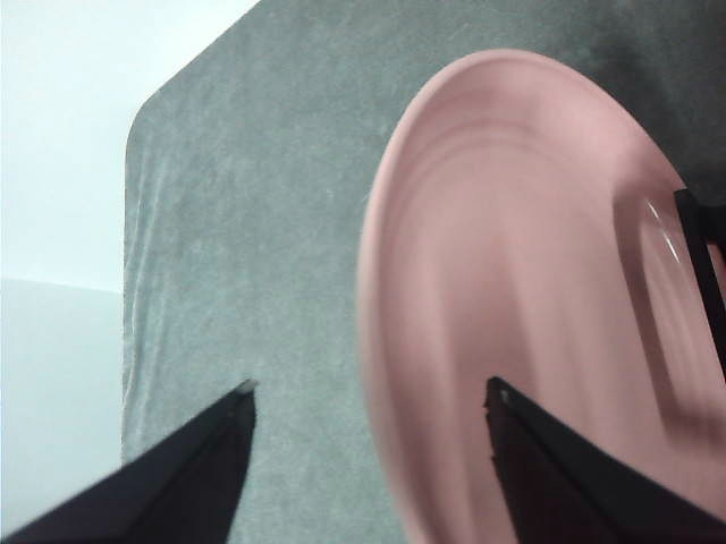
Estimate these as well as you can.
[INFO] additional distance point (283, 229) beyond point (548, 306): 254 millimetres
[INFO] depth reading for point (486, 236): 183 millimetres
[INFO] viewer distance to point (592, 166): 214 millimetres
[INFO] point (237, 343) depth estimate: 464 millimetres
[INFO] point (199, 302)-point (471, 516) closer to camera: point (471, 516)
